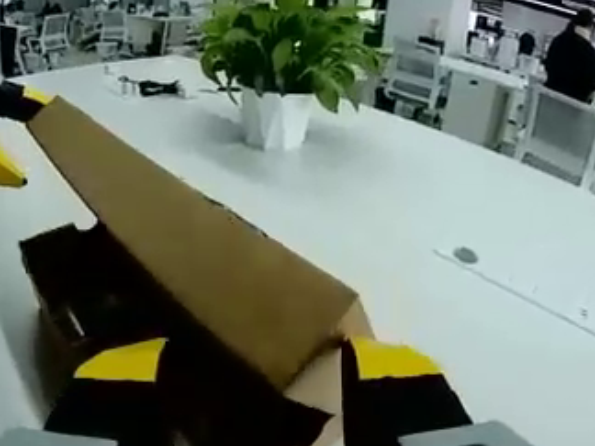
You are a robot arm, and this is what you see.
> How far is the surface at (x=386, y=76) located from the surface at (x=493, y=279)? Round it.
approx. 131 inches
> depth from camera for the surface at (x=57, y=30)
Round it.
approx. 160 inches
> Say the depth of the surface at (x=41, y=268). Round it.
approx. 13 inches
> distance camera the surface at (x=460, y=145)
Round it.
approx. 38 inches
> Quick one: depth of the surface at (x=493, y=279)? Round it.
approx. 19 inches
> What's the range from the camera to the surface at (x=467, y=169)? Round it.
approx. 33 inches
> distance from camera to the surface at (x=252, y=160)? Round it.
approx. 29 inches
